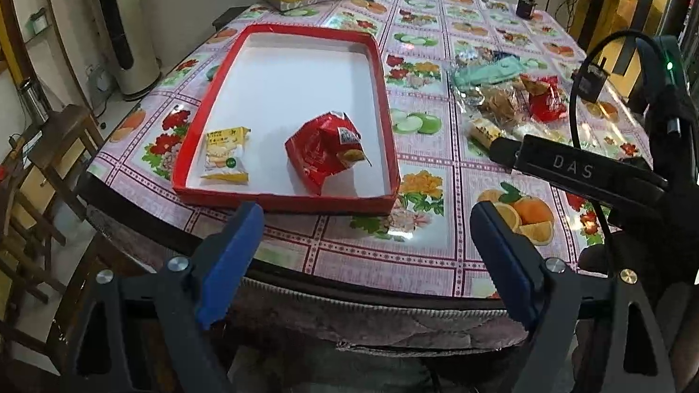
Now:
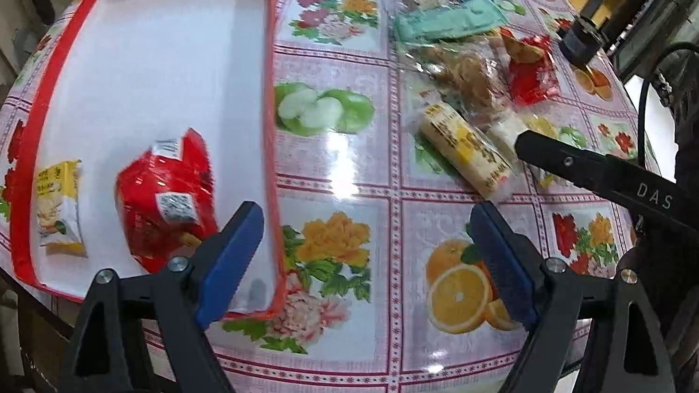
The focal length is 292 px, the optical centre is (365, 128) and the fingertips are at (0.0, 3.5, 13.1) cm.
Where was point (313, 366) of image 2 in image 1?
[408, 250]
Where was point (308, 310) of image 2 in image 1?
[406, 217]
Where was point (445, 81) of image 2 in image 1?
[484, 109]
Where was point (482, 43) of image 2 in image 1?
[508, 84]
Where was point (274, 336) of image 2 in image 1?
[383, 230]
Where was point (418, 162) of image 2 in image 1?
[469, 150]
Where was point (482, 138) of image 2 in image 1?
[508, 135]
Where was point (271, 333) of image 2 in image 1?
[382, 228]
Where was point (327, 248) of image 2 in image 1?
[417, 187]
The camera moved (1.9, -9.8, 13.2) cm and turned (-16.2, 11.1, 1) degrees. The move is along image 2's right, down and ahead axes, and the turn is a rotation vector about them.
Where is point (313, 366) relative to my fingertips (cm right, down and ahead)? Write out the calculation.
Match in image 1: (408, 250)
Lens distortion: too large to triangulate
Estimated depth ≈ 12.0 cm
Right of the camera ≈ -2.9 cm
Down from the camera ≈ 13.2 cm
Offset = (right, down, depth) - fingertips = (-2.9, 13.2, 12.0) - (0.0, 3.5, 13.1) = (-2.9, 9.7, -1.1) cm
Would closing now pinch that exact spot? no
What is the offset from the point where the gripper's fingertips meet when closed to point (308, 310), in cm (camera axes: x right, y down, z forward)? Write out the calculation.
Match in image 1: (406, 217)
Lens distortion: too large to triangulate
Estimated depth ≈ 14.0 cm
Right of the camera ≈ -3.2 cm
Down from the camera ≈ 10.3 cm
Offset = (right, down, depth) - fingertips = (-3.2, 10.3, 14.0) - (0.0, 3.5, 13.1) = (-3.2, 6.8, 0.9) cm
Would closing now pinch that exact spot? no
